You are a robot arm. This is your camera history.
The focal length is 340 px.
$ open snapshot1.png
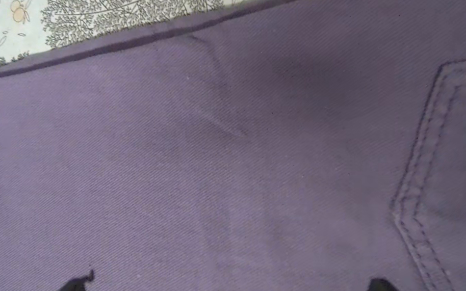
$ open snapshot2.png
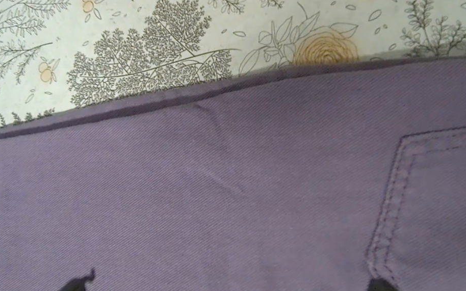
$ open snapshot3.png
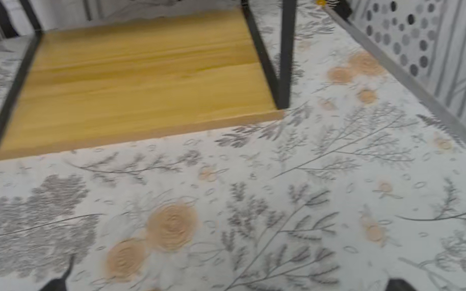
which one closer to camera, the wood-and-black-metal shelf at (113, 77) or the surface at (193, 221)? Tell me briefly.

The surface at (193, 221) is nearer.

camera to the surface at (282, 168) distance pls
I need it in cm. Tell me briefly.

It's about 31.1 centimeters away.

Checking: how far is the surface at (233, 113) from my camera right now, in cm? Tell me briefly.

It's 34.0 centimeters away.

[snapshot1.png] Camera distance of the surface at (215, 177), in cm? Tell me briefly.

Depth: 19.3 centimeters.

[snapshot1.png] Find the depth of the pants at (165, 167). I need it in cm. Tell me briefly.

Close to 20.1 centimeters.

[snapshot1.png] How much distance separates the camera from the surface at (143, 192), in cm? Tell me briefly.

Somewhere near 20.5 centimeters.

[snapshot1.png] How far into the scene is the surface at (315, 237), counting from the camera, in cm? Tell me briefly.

I'd say 17.9 centimeters.

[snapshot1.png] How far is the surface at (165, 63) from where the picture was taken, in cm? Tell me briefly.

The camera is 19.9 centimeters from the surface at (165, 63).

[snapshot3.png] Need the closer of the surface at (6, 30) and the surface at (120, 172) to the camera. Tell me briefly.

The surface at (120, 172) is closer to the camera.

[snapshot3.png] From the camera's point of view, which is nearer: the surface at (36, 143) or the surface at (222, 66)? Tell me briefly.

The surface at (36, 143) sits closer.

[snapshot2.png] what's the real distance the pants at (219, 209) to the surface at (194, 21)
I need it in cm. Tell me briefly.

Just about 12.1 centimeters.

